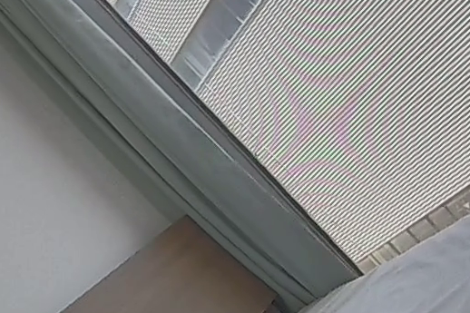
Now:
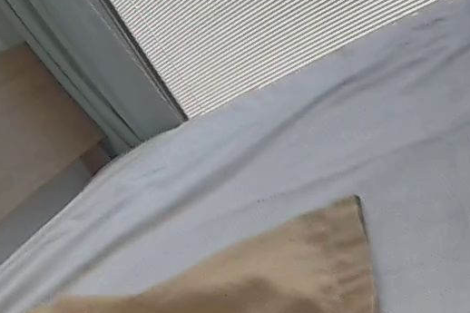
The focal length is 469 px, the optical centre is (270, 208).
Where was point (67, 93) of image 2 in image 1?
[235, 259]
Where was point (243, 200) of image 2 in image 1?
out of view
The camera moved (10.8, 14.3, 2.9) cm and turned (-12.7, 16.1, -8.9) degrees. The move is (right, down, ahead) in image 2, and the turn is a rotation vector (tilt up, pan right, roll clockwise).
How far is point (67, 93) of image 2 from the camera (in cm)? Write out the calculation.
In image 1: (235, 259)
Lens distortion: too large to triangulate
Depth by eye ≈ 136.0 cm
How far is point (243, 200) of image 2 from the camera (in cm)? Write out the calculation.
In image 1: out of view, so can't triangulate
Depth by eye ≈ 48.8 cm
